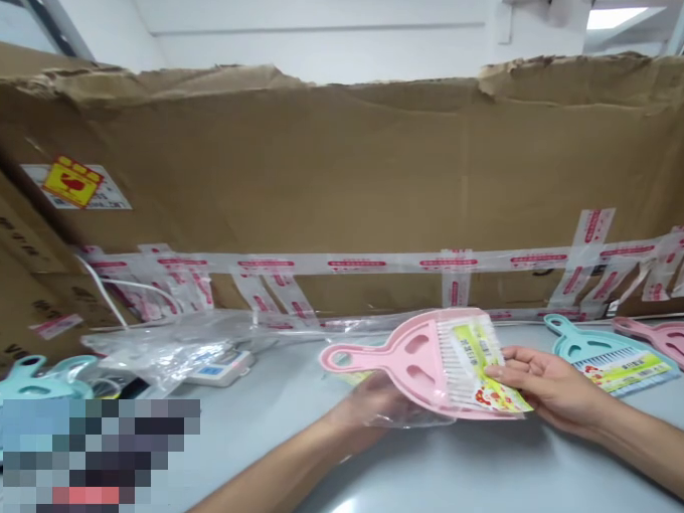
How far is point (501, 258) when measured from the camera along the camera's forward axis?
424mm

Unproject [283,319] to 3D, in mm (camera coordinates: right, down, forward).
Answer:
(-100, 151, 614)

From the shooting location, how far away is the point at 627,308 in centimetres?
45.5

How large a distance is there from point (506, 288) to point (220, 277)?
0.45m

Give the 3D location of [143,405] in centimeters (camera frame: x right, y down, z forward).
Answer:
(-23.9, 25.0, 45.8)

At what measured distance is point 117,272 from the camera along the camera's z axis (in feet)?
2.03

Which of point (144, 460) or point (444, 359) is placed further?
point (144, 460)

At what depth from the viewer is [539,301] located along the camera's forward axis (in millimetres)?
485

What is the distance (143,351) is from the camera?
55.2 cm

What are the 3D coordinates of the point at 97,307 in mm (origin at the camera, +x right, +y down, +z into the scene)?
(-392, 122, 669)

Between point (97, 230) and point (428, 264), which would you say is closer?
point (428, 264)

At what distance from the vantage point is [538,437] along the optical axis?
0.29 meters

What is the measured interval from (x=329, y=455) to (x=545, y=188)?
1.489 ft

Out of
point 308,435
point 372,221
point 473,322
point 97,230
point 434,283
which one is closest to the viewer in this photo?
point 308,435

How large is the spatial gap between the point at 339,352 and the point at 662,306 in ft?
1.91

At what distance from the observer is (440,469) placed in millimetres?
285

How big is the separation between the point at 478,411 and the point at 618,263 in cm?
36.1

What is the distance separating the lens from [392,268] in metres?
0.47

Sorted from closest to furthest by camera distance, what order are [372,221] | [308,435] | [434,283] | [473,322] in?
[308,435] → [473,322] → [372,221] → [434,283]

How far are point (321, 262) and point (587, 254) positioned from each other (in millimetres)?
390

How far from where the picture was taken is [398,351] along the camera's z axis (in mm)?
324

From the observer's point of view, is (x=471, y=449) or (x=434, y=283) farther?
(x=434, y=283)

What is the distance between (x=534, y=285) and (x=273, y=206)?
1.330 feet
